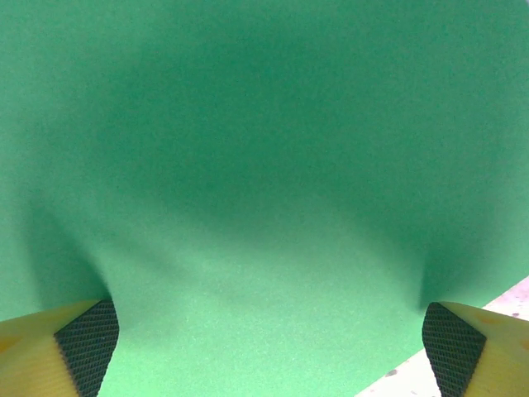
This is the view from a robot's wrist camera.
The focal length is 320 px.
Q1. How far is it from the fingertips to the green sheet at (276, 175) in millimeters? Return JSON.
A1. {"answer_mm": 42}

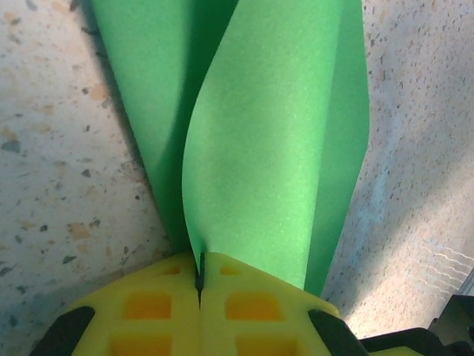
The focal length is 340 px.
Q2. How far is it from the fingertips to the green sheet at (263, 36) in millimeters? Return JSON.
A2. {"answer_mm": 63}

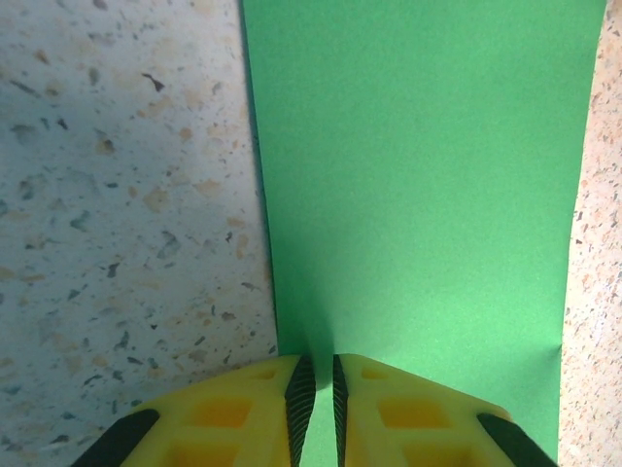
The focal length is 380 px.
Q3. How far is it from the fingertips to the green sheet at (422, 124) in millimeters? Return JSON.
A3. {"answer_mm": 63}

